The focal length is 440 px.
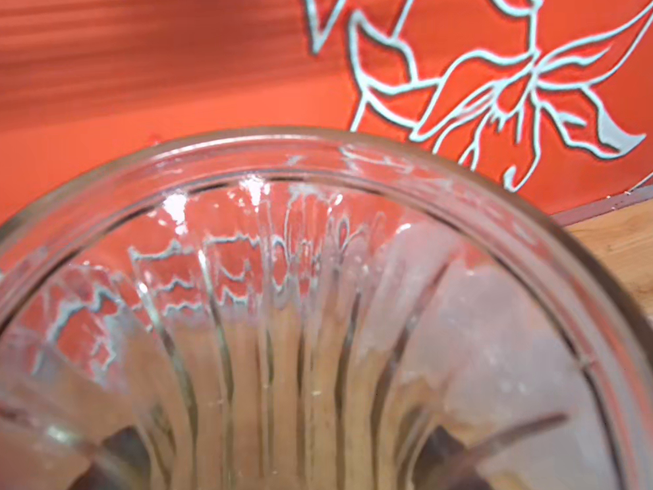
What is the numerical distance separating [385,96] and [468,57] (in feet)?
0.248

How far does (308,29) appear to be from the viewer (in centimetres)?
28.6

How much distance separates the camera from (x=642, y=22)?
1.362 feet

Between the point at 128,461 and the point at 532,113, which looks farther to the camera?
the point at 532,113

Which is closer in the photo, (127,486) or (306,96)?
(127,486)

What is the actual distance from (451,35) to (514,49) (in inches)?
2.65

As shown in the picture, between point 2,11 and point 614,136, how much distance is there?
540 millimetres

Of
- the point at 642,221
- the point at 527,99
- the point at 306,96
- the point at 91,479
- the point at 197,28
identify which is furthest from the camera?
the point at 642,221

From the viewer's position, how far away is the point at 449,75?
1.162 ft

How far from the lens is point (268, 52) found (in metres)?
0.282

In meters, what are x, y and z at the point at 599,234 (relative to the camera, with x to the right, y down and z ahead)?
(0.258, -0.012, 0.450)

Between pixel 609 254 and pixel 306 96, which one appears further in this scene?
pixel 609 254

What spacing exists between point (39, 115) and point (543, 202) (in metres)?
0.463

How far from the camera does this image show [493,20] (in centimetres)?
34.4

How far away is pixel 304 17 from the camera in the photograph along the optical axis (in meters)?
0.280

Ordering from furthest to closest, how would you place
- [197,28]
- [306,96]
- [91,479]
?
[306,96]
[197,28]
[91,479]

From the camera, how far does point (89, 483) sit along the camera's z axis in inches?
2.75

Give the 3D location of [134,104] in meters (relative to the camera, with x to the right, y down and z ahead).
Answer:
(-0.121, -0.083, 0.264)

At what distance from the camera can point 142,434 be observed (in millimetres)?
90

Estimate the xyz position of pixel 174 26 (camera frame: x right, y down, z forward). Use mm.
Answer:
(-91, -123, 250)

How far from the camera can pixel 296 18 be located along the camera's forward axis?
0.279m

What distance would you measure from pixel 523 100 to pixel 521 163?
0.063m

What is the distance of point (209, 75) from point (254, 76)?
3.0cm
